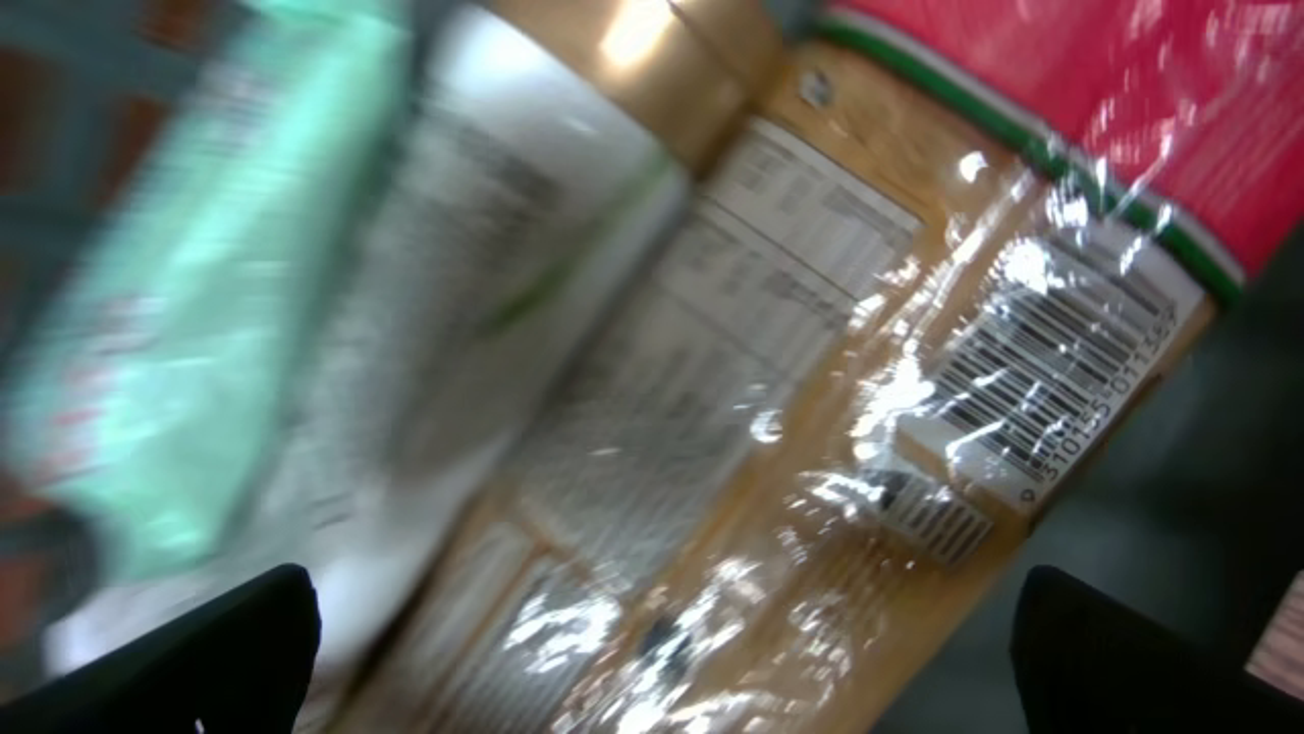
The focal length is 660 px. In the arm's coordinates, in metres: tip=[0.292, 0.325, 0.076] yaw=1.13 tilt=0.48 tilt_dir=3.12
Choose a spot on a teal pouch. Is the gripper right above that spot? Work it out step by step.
Teal pouch: pixel (151, 388)
Where the gripper would land: (674, 558)
Error right in the image ~ -0.087 m
Error up in the image ~ 0.029 m
Image right, in the arm's axes = (cos(yaw), sin(yaw)) = (cos(1.13), sin(1.13)) = (0.427, 0.904)
Image up, in the arm's axes = (-sin(yaw), cos(yaw)) = (-0.904, 0.427)
Move = error right * image right + error up * image up = -0.087 * (0.427, 0.904) + 0.029 * (-0.904, 0.427) = (-0.063, -0.066) m
New position = tip + move = (0.292, 0.325) + (-0.063, -0.066) = (0.229, 0.259) m
Length of the move = sqrt((-0.063)**2 + (-0.066)**2) = 0.091 m
Lined up (within 0.02 m)? 0.091 >= 0.02, so no
